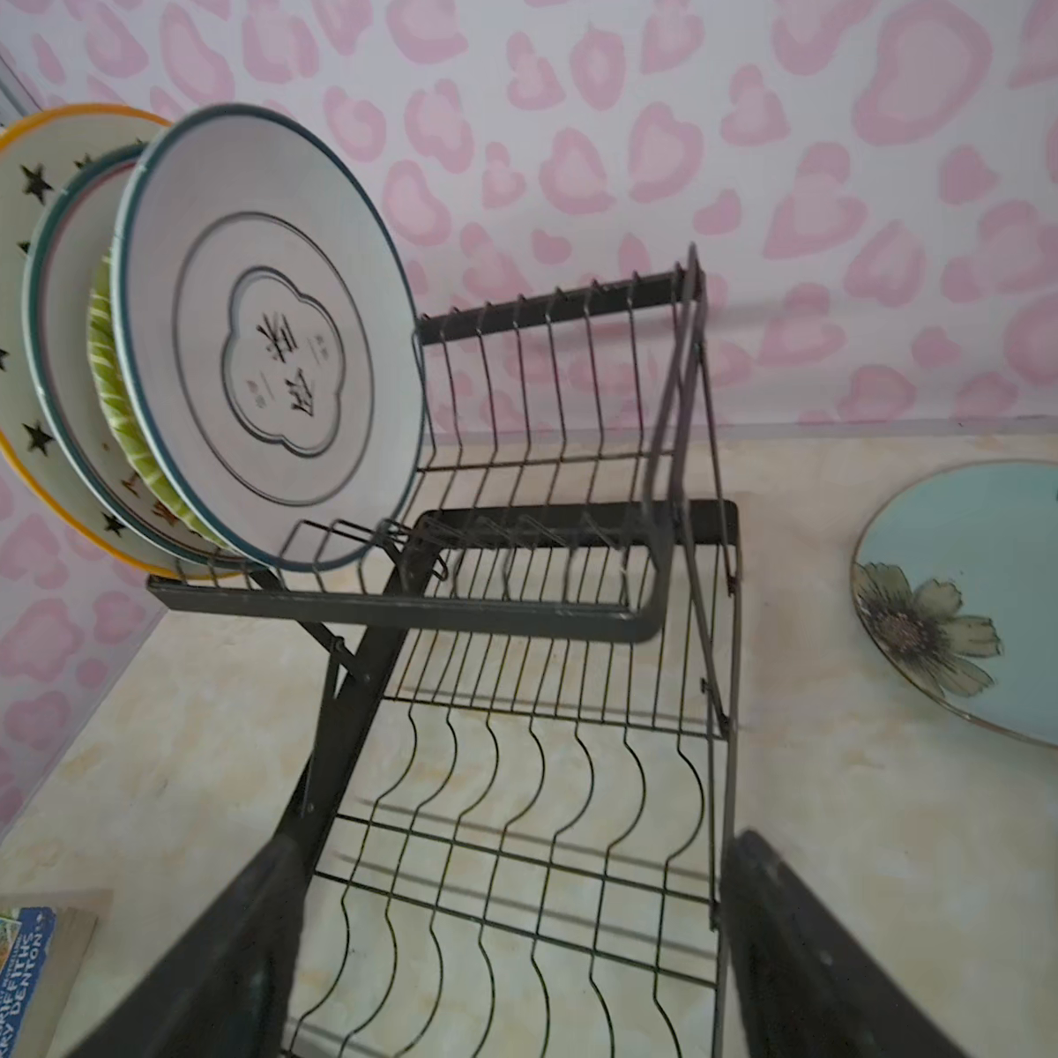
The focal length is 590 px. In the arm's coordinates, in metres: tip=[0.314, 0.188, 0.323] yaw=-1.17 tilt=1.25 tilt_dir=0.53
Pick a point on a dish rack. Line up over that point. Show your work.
Dish rack: at (506, 821)
Spot straight below the gripper: (720, 1048)
Error right in the picture ~ -0.117 m
Error up in the picture ~ 0.121 m
Picture right, in the arm's axes = (cos(yaw), sin(yaw)) = (cos(-1.17), sin(-1.17)) = (0.390, -0.921)
Picture up, in the arm's axes = (-sin(yaw), cos(yaw)) = (0.921, 0.390)
Move = error right * picture right + error up * picture up = -0.117 * (0.390, -0.921) + 0.121 * (0.921, 0.390) = (0.066, 0.155) m
New position = tip + move = (0.314, 0.188) + (0.066, 0.155) = (0.380, 0.343) m
Distance to move = sqrt(0.066**2 + 0.155**2) = 0.168 m
Lined up to begin with (within 0.02 m)? 0.168 >= 0.02, so no
